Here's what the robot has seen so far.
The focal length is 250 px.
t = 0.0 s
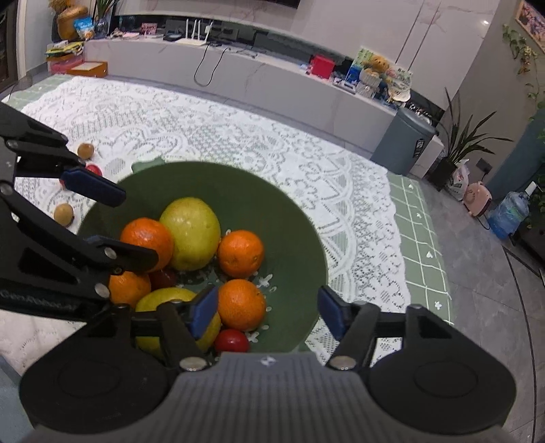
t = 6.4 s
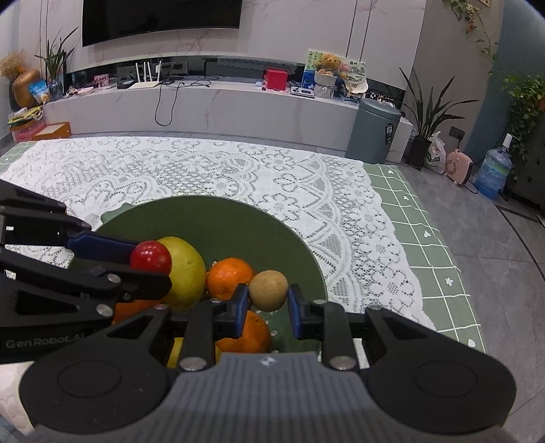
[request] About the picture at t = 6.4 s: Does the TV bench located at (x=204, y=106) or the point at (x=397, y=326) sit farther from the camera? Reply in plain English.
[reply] Between the TV bench located at (x=204, y=106) and the point at (x=397, y=326), the object deeper in the scene is the TV bench located at (x=204, y=106).
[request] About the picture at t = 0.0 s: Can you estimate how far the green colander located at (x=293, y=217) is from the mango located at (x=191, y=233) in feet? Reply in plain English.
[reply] The mango located at (x=191, y=233) and the green colander located at (x=293, y=217) are 0.3 ft apart.
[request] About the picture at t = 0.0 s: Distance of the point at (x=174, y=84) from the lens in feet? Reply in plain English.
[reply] From where the picture was taken, the point at (x=174, y=84) is about 4.8 ft away.
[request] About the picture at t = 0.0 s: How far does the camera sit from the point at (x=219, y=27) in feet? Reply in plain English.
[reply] Looking through the camera, the point at (x=219, y=27) is about 4.3 ft away.
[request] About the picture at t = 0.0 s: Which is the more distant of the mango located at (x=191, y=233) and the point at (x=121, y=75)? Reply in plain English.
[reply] As for the mango located at (x=191, y=233) and the point at (x=121, y=75), the farther away is the point at (x=121, y=75).
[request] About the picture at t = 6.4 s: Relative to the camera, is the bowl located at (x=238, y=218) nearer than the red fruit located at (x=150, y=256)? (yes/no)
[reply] No.
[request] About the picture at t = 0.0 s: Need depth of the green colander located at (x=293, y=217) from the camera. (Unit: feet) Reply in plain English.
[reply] The green colander located at (x=293, y=217) appears at a camera distance of 0.8 ft.
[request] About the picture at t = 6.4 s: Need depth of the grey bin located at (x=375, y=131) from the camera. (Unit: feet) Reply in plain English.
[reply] The distance between the lens and the grey bin located at (x=375, y=131) is 4.0 ft.
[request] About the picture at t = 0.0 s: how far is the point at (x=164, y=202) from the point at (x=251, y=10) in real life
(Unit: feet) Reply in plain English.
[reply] The distance of the point at (x=251, y=10) from the point at (x=164, y=202) is about 5.6 ft.
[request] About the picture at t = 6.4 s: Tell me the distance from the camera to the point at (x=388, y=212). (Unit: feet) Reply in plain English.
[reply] The depth of the point at (x=388, y=212) is 1.3 ft.
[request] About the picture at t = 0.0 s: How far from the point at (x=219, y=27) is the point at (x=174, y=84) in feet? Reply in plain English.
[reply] The distance of the point at (x=174, y=84) from the point at (x=219, y=27) is about 1.7 ft.
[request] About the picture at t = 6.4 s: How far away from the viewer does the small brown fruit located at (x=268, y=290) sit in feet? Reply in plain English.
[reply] In camera coordinates, the small brown fruit located at (x=268, y=290) has a depth of 0.5 ft.
